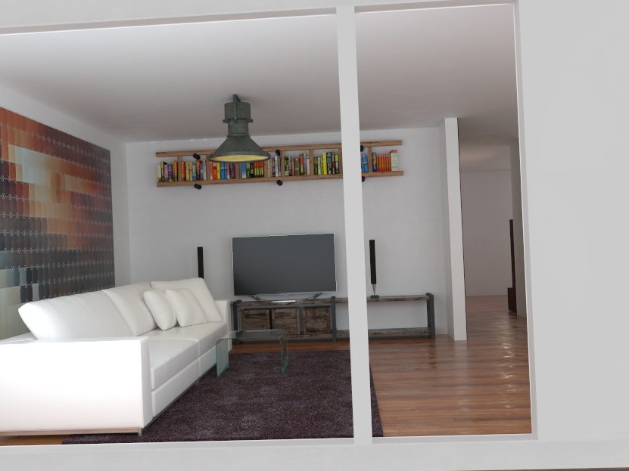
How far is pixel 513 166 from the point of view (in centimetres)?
981

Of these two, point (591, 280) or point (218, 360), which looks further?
point (218, 360)

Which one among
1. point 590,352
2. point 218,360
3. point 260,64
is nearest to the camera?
point 590,352

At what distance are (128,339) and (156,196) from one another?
4461 mm

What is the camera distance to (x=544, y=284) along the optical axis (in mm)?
3151

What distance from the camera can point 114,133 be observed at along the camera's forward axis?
25.1ft

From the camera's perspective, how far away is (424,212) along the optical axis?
26.7 ft

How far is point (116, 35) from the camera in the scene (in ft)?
13.9

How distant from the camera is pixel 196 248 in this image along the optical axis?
826cm

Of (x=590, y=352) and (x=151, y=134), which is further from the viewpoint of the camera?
(x=151, y=134)

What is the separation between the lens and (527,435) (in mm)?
3213

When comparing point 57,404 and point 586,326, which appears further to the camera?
point 57,404

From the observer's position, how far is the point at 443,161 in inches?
308

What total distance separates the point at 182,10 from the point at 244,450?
2216 millimetres

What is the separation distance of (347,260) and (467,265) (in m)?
10.8

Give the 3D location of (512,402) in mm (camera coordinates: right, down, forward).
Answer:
(1344, 1139, 4575)

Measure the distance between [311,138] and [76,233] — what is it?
3.05 m

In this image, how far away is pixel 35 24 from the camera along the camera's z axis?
130 inches

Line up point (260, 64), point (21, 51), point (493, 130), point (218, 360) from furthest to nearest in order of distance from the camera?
point (493, 130)
point (218, 360)
point (260, 64)
point (21, 51)

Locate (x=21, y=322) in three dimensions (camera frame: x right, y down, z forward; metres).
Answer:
(-2.40, 0.71, 5.46)

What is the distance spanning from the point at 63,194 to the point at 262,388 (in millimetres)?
2794

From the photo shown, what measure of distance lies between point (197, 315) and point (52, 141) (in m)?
2.11

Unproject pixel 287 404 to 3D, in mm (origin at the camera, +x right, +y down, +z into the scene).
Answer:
(-191, 1182, 4690)
